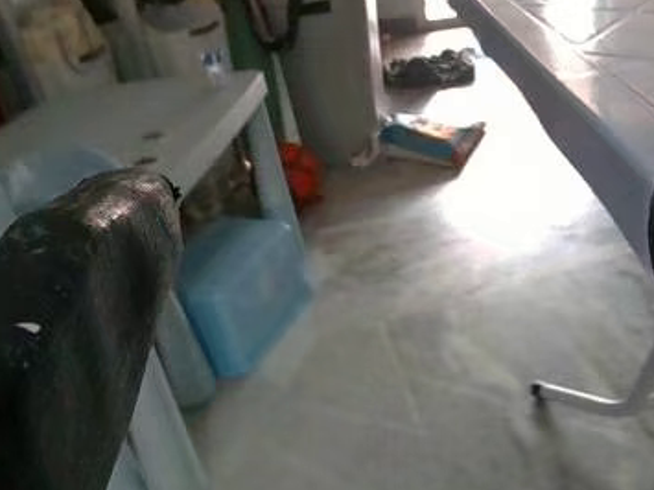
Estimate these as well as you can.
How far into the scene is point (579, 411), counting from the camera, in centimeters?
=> 111.5cm
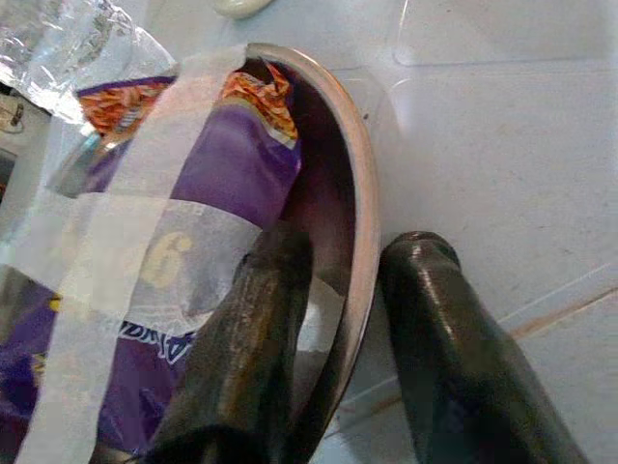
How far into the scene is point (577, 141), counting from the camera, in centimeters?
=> 9.0cm
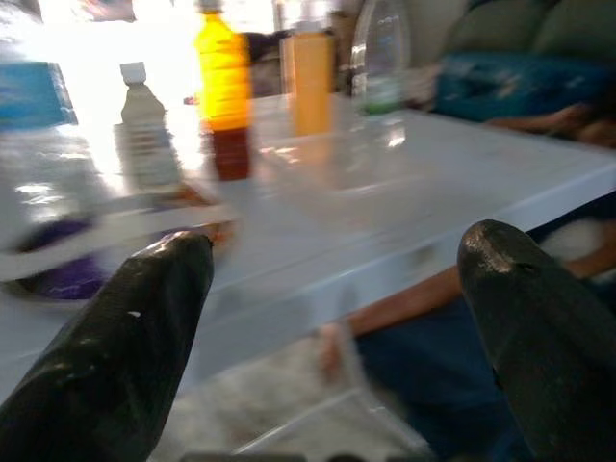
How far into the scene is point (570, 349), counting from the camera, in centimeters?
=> 5.9cm
